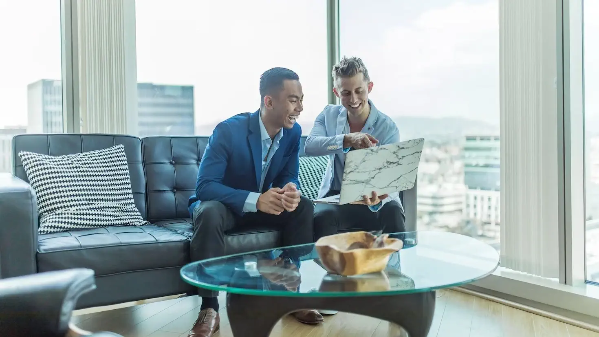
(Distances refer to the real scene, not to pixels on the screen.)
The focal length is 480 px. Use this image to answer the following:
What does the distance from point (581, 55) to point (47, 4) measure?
2869mm

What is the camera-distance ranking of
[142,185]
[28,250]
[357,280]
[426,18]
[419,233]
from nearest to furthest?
[357,280] → [28,250] → [419,233] → [142,185] → [426,18]

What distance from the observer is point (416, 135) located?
3064 millimetres

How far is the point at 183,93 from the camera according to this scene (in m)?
3.25

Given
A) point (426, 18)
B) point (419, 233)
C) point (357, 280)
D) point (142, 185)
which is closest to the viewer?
point (357, 280)

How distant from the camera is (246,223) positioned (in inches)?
85.8

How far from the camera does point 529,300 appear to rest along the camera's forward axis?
7.48ft

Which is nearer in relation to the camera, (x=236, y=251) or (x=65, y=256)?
(x=65, y=256)

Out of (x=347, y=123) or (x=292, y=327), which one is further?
(x=347, y=123)

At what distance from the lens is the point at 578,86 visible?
2189 millimetres

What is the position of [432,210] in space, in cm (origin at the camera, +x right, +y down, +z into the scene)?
(82, 26, 299)

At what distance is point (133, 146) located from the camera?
2.49m

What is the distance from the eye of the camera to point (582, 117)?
221 centimetres

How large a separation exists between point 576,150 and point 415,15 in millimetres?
1323

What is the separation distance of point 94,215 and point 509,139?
1969mm

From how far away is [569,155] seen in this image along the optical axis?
2.16 m

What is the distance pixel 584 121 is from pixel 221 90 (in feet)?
7.25

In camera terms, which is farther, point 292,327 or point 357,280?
point 292,327

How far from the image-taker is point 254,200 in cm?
202

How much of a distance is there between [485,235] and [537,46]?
1016 millimetres

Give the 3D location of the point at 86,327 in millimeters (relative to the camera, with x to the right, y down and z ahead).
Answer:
(-887, 662, 2018)

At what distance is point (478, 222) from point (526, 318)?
2.12 ft

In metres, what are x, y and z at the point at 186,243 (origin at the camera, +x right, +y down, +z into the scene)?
(-0.45, 0.30, 1.94)
